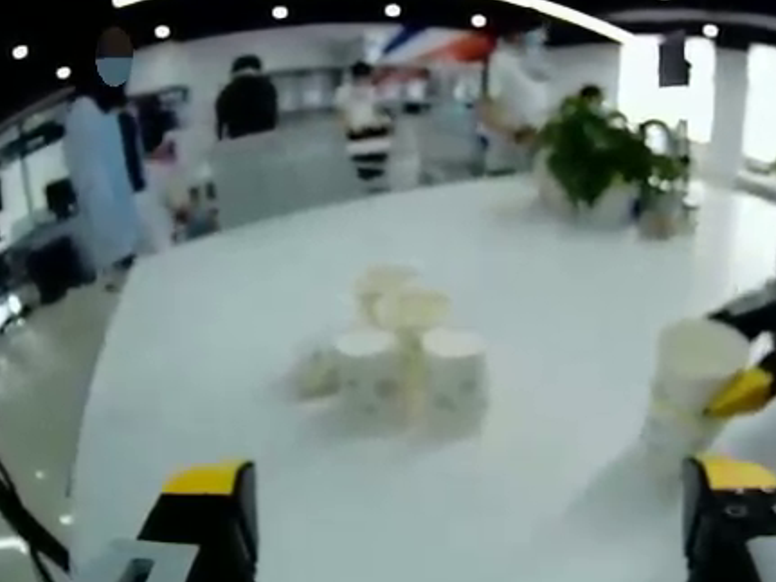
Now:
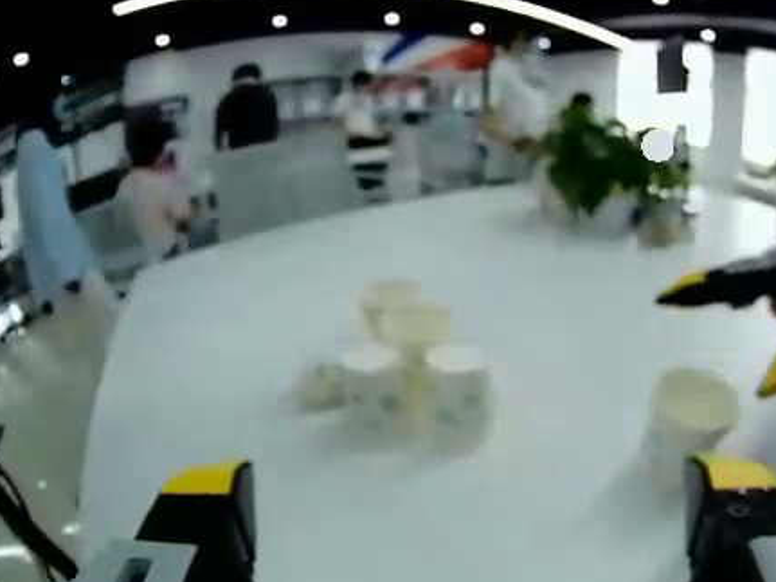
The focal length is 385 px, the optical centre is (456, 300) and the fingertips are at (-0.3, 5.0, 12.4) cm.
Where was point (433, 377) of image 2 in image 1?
[429, 362]
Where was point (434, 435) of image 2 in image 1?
[430, 419]
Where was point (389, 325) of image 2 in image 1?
[385, 309]
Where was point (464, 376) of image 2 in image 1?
[461, 362]
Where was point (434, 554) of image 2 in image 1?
[430, 541]
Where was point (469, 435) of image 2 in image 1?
[465, 420]
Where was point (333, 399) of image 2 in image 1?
[329, 384]
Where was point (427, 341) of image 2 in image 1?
[424, 325]
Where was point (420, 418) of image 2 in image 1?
[416, 403]
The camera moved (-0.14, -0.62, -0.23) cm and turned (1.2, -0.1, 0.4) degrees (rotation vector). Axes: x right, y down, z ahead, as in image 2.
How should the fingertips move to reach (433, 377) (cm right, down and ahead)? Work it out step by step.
In image 1: (429, 362)
Lens distortion: small
Corrected for the turn = (429, 362) rotated by (-1.2, 0.1, -0.4) degrees = (430, 370)
Shift in y = 370 - 377 = -7 px, too small to triangulate
Estimated depth ≈ 29.5 cm
Right of the camera ≈ -1.9 cm
Down from the camera ≈ 6.0 cm
Offset = (right, down, depth) - fingertips = (-1.9, 6.0, 29.5) - (-0.3, 5.0, 12.4) = (-1.6, 1.0, 17.1) cm
Between the fingers? no
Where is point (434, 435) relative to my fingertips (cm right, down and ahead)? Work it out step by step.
In image 1: (430, 419)
Lens distortion: small
Corrected for the turn = (430, 419) rotated by (-1.2, 0.1, -0.4) degrees = (431, 428)
Shift in y = 428 - 435 = -7 px, too small to triangulate
Estimated depth ≈ 32.6 cm
Right of the camera ≈ -2.0 cm
Down from the camera ≈ 11.9 cm
Offset = (right, down, depth) - fingertips = (-2.0, 11.9, 32.6) - (-0.3, 5.0, 12.4) = (-1.7, 6.9, 20.2) cm
Between the fingers? no
